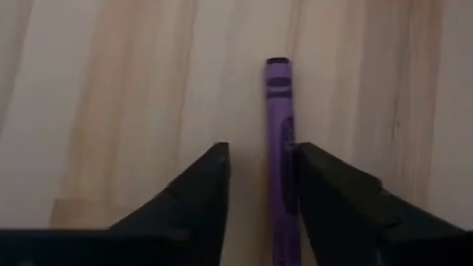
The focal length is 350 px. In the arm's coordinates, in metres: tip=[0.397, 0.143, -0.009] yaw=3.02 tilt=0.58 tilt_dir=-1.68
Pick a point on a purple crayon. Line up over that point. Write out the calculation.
Purple crayon: at (279, 108)
Going straight down, the gripper lands at: (270, 160)
Gap right in the picture ≈ 0.002 m
Gap up in the picture ≈ 0.014 m
Picture right, in the arm's axes = (cos(yaw), sin(yaw)) = (cos(3.02), sin(3.02)) = (-0.993, 0.121)
Picture up, in the arm's axes = (-sin(yaw), cos(yaw)) = (-0.121, -0.993)
Move = gap right × picture right + gap up × picture up = 0.002 × (-0.993, 0.121) + 0.014 × (-0.121, -0.993) = (-0.004, -0.014) m
Goal = tip + move = (0.397, 0.143) + (-0.004, -0.014) = (0.393, 0.129) m
Distance to move = √((-0.004)² + (-0.014)²) = 0.015 m
Lined up before the move (within 0.02 m)? 0.015 < 0.02, so yes
